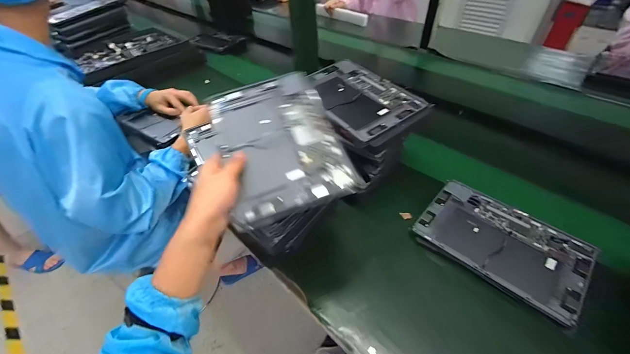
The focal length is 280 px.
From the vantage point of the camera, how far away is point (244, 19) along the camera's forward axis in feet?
5.709

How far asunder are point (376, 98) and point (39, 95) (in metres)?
0.589

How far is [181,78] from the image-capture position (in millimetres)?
1065

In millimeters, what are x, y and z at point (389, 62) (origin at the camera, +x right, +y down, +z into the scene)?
(325, -498, 1223)

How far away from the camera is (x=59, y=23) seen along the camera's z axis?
3.350 ft

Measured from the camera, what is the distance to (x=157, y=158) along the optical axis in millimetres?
643

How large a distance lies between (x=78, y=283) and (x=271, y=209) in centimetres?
141.9

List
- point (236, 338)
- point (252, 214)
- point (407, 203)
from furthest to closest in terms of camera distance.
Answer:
point (236, 338) → point (407, 203) → point (252, 214)

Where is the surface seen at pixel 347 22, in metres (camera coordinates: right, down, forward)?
(0.168, -0.806, 1.462)

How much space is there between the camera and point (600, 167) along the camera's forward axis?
669 millimetres

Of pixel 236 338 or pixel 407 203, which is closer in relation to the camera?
pixel 407 203

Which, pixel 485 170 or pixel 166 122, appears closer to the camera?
pixel 485 170

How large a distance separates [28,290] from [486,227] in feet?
5.473

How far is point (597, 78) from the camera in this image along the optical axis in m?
0.858

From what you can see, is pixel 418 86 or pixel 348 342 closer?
pixel 348 342

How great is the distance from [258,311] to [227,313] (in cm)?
12.9

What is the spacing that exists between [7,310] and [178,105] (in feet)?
3.993

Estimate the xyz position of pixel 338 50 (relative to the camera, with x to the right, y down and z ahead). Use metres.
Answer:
(0.114, -0.626, 1.383)

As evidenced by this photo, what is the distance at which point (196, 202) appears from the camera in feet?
1.121

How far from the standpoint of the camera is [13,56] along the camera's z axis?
49.0 cm

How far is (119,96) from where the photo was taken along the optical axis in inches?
32.33

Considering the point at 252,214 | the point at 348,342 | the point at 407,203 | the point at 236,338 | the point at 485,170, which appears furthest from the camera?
the point at 236,338

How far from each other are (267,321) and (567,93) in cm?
127.8
